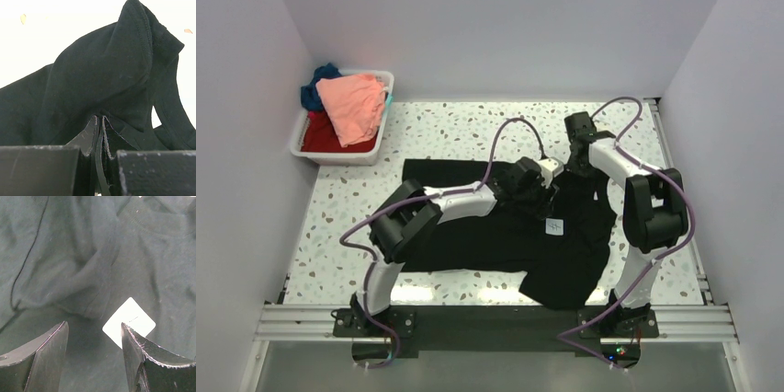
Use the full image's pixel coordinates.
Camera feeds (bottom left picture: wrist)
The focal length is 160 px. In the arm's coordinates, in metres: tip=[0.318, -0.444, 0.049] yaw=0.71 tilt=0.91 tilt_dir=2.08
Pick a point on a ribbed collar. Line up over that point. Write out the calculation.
Ribbed collar: at (163, 221)
Going straight down, the gripper lands at: (87, 321)
Gap right in the picture ≈ 0.096 m
Gap up in the picture ≈ 0.123 m
Picture right, in the arm's axes = (cos(yaw), sin(yaw)) = (cos(0.71), sin(0.71)) = (0.758, 0.652)
Picture up, in the arm's axes = (-sin(yaw), cos(yaw)) = (-0.652, 0.758)
Move = gap right * picture right + gap up * picture up = 0.096 * (0.758, 0.652) + 0.123 * (-0.652, 0.758) = (-0.007, 0.156) m
Goal = tip + move = (0.318, -0.444) + (-0.007, 0.156) = (0.311, -0.288) m
Length of the move = sqrt((-0.007)^2 + 0.156^2) = 0.156 m
Lined up before the move (within 0.02 m)? 0.156 >= 0.02, so no
